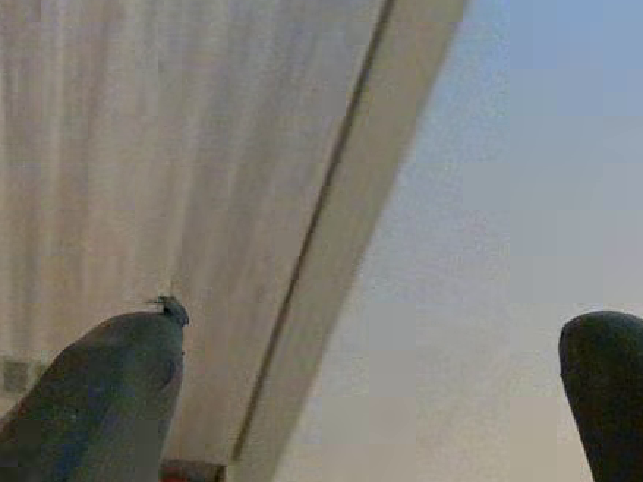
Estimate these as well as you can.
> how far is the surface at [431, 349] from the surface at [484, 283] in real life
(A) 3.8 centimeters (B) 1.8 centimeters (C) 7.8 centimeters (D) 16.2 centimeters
(C) 7.8 centimeters
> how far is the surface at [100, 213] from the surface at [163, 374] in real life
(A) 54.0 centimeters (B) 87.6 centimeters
(A) 54.0 centimeters
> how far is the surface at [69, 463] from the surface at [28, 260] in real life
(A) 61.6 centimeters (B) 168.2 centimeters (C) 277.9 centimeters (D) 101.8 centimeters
(A) 61.6 centimeters
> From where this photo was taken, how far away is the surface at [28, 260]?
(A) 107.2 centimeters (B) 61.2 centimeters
(B) 61.2 centimeters
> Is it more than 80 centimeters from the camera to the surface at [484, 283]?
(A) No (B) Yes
(A) No
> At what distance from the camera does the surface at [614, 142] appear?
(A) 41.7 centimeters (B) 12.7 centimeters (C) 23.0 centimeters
(A) 41.7 centimeters
